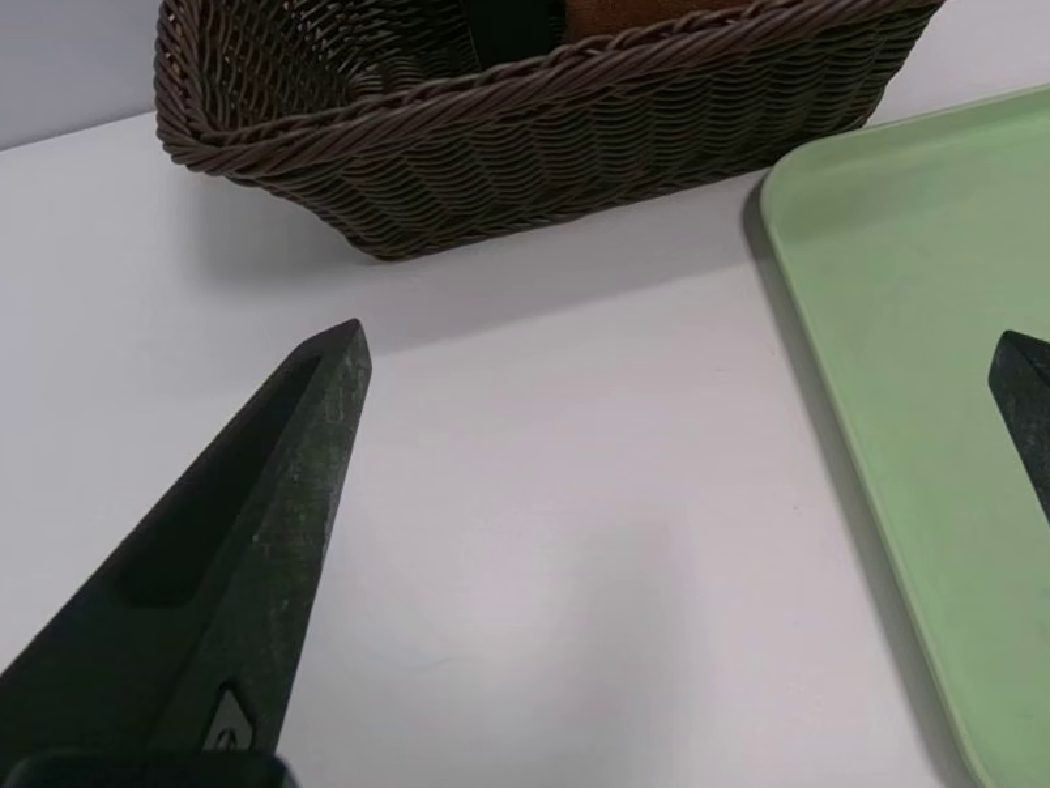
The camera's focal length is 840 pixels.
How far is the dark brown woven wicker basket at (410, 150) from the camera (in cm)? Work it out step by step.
Physical size ~ 27.0 cm
Edges: (156, 78), (887, 78)
Size in pixels = 887 - 156 = 731 px
Depth = focal length * physical size / size in pixels = 840 * 27.0 / 731 = 31.0 cm
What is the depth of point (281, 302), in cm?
37.0
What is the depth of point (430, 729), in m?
0.26
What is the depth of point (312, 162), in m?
0.28
